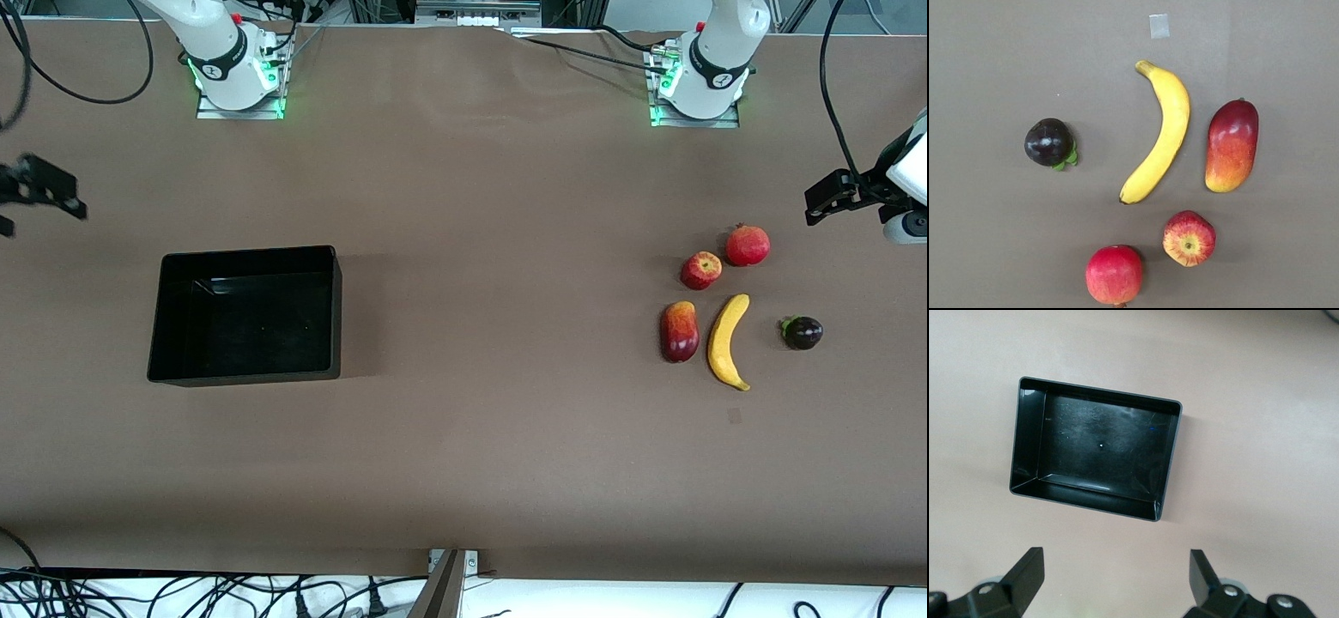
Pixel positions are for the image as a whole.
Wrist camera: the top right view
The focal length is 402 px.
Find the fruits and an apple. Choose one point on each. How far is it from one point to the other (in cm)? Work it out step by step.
Fruits: at (1114, 276), depth: about 51.8 cm
Apple: at (1188, 239), depth: about 50.8 cm
Gap in the image plane: about 10.8 cm
Depth gap = 51.8 - 50.8 = 1.0 cm
Straight-line distance = sqrt(gap in the image plane^2 + depth gap^2) = sqrt(10.8^2 + 1.0^2) = 10.8 cm
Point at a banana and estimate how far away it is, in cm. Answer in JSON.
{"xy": [1162, 130], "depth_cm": 51.8}
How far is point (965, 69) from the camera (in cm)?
53.8
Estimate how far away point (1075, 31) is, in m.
0.53
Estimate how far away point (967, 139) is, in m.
0.55
